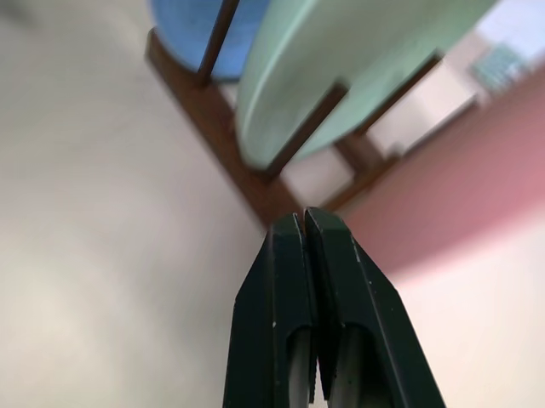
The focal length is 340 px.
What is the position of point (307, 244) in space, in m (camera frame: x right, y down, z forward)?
(0.009, 0.010, 0.079)

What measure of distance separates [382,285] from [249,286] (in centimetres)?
2.6

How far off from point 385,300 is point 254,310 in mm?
25

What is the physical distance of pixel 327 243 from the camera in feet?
0.230

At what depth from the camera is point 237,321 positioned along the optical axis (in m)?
0.060

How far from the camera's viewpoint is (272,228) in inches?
3.19

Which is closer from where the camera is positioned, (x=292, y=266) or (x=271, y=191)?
(x=292, y=266)

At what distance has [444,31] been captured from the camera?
0.210m

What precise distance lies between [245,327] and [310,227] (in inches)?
1.21

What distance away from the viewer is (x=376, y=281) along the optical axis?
66mm

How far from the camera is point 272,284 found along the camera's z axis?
0.064 m

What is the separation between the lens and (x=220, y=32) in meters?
0.190

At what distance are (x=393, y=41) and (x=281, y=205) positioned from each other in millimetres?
119

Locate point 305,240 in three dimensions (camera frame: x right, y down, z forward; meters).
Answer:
(0.009, 0.009, 0.079)

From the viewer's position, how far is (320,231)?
0.241ft
